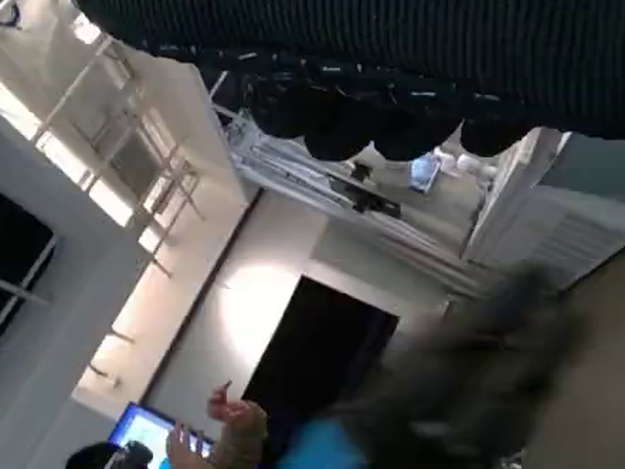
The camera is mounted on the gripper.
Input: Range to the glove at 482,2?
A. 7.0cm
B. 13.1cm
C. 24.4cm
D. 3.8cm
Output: A. 7.0cm
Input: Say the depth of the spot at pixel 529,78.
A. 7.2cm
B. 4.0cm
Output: A. 7.2cm
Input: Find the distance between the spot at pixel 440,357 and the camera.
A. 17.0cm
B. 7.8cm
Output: A. 17.0cm
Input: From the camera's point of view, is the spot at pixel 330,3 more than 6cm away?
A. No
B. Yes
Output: B. Yes
